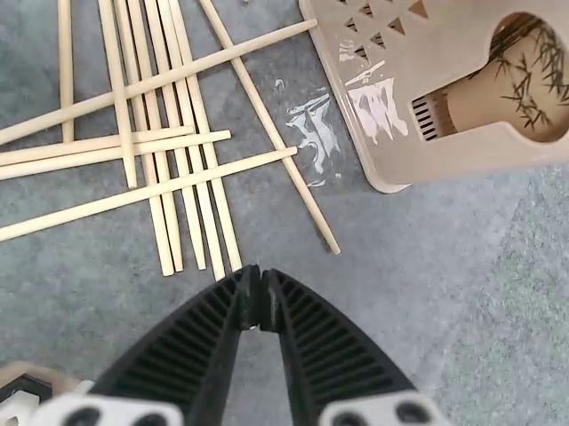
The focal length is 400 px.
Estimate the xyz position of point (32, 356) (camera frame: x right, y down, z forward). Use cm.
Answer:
(-12.1, 6.6, 18.5)

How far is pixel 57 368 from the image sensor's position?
0.189 m

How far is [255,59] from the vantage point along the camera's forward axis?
0.234m

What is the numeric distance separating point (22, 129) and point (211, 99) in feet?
0.297

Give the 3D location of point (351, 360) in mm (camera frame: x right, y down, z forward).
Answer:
(13, 33, 91)

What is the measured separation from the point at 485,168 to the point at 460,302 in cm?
13.7

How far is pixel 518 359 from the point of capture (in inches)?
12.10

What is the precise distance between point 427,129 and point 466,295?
145mm

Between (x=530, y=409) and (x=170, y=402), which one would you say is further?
(x=530, y=409)

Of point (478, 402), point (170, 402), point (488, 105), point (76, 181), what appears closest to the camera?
point (170, 402)

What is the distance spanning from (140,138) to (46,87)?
0.048m

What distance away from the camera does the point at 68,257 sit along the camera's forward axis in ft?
0.631

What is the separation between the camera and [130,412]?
71 mm

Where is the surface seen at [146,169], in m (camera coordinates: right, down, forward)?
(-0.075, -0.022, 0.203)

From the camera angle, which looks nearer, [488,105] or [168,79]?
[488,105]

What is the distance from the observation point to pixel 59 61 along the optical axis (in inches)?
7.66

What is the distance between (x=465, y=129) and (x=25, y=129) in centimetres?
20.1

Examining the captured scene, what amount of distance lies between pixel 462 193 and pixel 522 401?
16.7 cm

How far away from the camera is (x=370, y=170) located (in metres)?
0.255

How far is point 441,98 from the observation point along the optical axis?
0.631 feet

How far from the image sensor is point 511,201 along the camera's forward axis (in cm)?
31.2

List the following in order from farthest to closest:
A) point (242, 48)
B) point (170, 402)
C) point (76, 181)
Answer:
point (242, 48), point (76, 181), point (170, 402)
